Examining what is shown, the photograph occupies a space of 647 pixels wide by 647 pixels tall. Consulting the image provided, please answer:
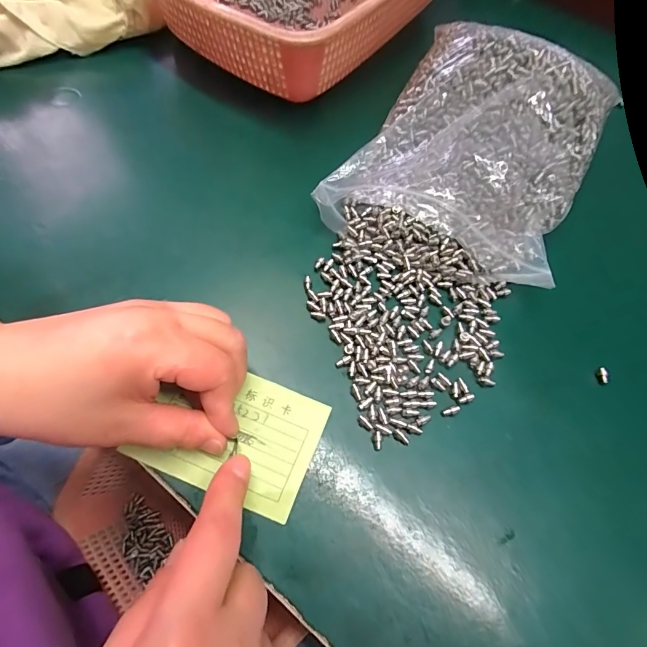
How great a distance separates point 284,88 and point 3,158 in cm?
26.8

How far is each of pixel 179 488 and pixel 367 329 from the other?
13.9 centimetres

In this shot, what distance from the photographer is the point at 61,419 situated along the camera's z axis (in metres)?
0.162

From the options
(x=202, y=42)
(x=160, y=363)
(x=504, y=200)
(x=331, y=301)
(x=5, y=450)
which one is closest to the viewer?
(x=160, y=363)

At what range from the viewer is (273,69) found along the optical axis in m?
0.310

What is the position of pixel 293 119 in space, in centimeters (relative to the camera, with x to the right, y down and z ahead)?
(-3.0, -20.4, 39.2)

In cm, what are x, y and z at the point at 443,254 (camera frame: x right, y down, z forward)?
(8.5, -4.9, 27.7)

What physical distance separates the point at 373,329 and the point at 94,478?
0.301 metres

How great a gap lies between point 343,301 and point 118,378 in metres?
0.141

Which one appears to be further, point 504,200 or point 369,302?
point 504,200

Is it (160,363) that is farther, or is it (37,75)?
(37,75)

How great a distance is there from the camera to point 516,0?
473 millimetres

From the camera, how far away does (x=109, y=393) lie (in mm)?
165

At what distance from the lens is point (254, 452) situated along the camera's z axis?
21.3 centimetres

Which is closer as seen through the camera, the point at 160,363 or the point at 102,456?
the point at 160,363

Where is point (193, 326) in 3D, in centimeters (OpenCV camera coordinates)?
(-6.3, 0.1, 18.8)

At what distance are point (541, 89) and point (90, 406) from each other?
354 mm

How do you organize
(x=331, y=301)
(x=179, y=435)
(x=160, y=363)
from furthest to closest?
(x=331, y=301), (x=179, y=435), (x=160, y=363)

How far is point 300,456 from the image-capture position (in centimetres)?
21.2

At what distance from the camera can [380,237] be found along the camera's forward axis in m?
0.276

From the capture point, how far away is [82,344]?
163 millimetres

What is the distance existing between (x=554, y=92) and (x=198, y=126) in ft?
1.025

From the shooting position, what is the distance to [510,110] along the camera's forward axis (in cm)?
29.1
